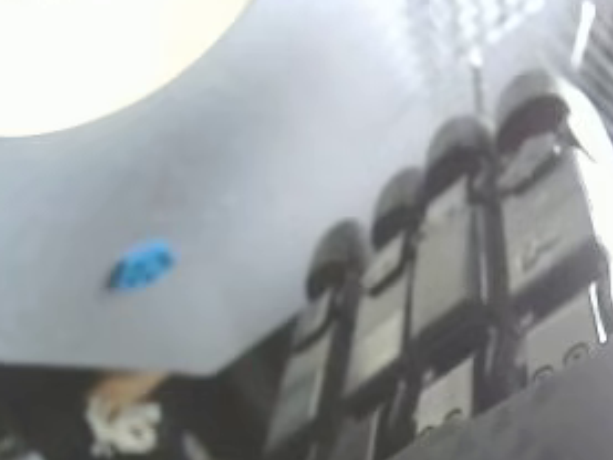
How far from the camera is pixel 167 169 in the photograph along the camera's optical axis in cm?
48.9

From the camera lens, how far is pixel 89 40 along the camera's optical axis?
34.2 centimetres

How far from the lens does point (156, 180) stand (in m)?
0.492

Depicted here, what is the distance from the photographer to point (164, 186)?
50.9 cm

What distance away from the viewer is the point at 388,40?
1.719ft

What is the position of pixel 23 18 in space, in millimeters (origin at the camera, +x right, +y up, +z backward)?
(-117, 85, -326)

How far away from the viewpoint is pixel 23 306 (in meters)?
0.524

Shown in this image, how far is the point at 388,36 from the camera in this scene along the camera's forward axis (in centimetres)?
52.1

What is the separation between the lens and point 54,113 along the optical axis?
1.099 ft

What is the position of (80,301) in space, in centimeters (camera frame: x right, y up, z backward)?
(-17.4, -5.6, -56.9)

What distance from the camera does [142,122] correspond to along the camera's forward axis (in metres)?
0.436

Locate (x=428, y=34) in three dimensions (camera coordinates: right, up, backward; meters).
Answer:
(0.088, 0.138, -0.551)
